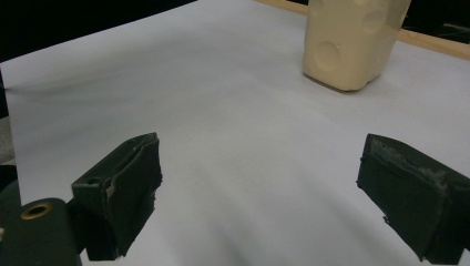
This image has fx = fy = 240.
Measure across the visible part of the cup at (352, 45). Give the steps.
Actual span ≈ 9.5 cm
Endpoints: (305, 45), (392, 45)
Span in pixels = 392 - 305 = 87 px
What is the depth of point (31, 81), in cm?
37.4
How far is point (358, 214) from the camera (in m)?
0.180
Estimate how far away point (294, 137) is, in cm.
24.0
